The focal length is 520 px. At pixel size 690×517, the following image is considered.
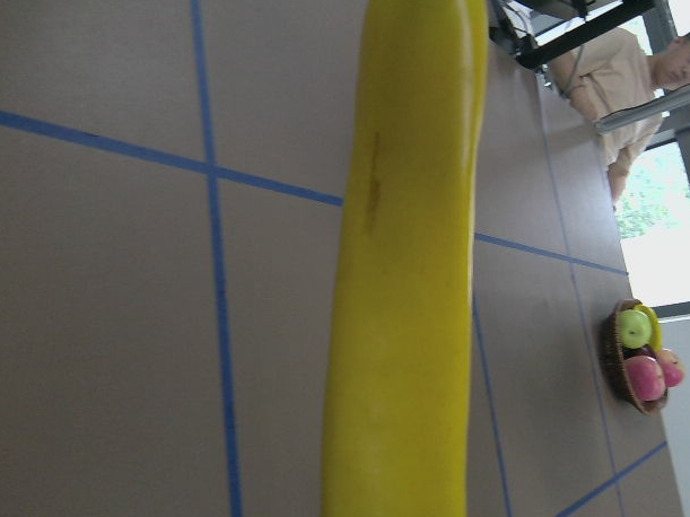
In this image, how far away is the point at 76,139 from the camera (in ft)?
1.064

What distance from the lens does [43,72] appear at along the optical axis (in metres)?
0.319

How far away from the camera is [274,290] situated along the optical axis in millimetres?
405

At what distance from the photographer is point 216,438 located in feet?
1.133

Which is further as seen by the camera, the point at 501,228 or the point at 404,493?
the point at 501,228

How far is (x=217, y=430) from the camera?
0.347 m

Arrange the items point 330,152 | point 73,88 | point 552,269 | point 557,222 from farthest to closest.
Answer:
point 557,222, point 552,269, point 330,152, point 73,88

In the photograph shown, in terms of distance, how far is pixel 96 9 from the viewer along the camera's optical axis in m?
0.352

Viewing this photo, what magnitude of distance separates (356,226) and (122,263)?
0.784 ft

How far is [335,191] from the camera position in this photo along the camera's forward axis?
0.476 m

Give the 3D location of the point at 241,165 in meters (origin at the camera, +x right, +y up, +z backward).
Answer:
(-0.081, 0.072, -0.408)

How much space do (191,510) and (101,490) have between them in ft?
0.193

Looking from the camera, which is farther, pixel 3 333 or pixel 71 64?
pixel 71 64

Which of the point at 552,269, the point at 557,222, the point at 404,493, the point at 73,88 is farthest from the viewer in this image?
the point at 557,222

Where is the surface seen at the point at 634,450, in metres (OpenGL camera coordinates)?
(0.459, -0.306, -0.827)

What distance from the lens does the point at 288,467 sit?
1.243 feet

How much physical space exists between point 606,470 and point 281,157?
2.148ft

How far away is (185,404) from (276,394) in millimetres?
72

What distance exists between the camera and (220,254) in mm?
378

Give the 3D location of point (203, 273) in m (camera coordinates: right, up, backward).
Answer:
(-0.098, -0.011, -0.365)

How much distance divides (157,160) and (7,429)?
0.610 ft

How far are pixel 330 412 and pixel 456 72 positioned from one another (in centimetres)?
9.3

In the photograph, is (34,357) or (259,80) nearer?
(34,357)
